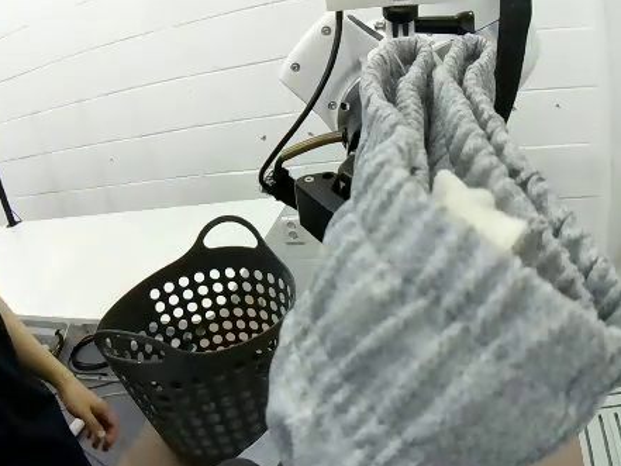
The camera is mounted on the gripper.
Prompt: Depth-wise, how much farther is the spot at (147, 133) than the spot at (400, 452)? I need it in metres.
Response: 1.87 metres

Prompt: Depth-wise, how much farther is the spot at (185, 134) than the spot at (85, 227)? I need it in metres.
Response: 0.46 metres

Prompt: So how far is the spot at (85, 227) from the spot at (185, 134)? I need it in metres.
Response: 0.62 metres

Prompt: how far is it the spot at (256, 95) to the spot at (196, 149)
I need it in metres.
Response: 0.33 metres

Prompt: Between the spot at (80, 38) and the spot at (147, 133), what's the distance? I need it in metres.
Response: 0.50 metres

